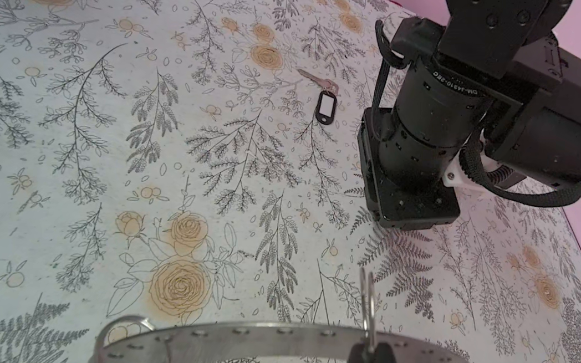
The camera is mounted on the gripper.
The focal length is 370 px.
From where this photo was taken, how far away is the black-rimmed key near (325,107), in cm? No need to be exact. About 44 centimeters from the camera.
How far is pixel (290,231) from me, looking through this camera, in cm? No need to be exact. It's about 34 centimeters away.
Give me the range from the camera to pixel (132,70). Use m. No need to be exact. The camera is 0.37 meters from pixel (132,70).
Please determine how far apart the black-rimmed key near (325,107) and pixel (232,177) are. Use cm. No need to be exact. approx 15 centimeters
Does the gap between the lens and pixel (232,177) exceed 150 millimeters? yes
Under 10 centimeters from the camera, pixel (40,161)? no
